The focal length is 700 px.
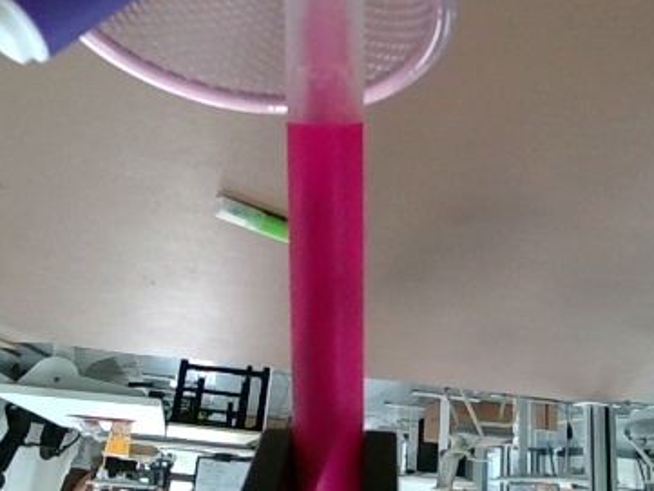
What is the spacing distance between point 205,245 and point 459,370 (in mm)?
593

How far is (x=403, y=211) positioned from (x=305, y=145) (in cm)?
38.2

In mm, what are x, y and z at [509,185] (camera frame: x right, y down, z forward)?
(117, -38, 440)

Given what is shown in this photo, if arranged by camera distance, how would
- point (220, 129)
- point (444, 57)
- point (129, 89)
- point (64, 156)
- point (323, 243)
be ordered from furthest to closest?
point (64, 156), point (220, 129), point (129, 89), point (444, 57), point (323, 243)

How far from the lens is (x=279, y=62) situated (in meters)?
0.183

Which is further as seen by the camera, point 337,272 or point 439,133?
point 439,133

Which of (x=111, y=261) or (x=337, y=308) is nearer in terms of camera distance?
(x=337, y=308)

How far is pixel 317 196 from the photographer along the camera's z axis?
122 mm

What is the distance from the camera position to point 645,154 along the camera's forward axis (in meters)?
0.380

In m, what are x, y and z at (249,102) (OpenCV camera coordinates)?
(-0.020, -0.038, 0.184)

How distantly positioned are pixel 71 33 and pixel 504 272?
1.681 feet

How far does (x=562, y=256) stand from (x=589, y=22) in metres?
0.301

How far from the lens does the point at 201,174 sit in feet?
1.566

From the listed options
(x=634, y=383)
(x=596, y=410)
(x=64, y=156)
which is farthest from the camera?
(x=596, y=410)

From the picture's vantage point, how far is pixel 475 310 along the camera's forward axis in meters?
0.733

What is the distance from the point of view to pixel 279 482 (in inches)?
5.50

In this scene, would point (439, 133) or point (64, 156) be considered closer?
point (439, 133)

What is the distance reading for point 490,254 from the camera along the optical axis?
567 millimetres

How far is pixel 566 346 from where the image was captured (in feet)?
2.815

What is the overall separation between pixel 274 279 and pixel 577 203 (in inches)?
13.12

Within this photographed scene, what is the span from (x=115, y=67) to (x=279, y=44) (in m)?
0.207

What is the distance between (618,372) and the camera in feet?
3.198

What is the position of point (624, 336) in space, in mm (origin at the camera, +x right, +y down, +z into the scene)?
(338, 103, 778)
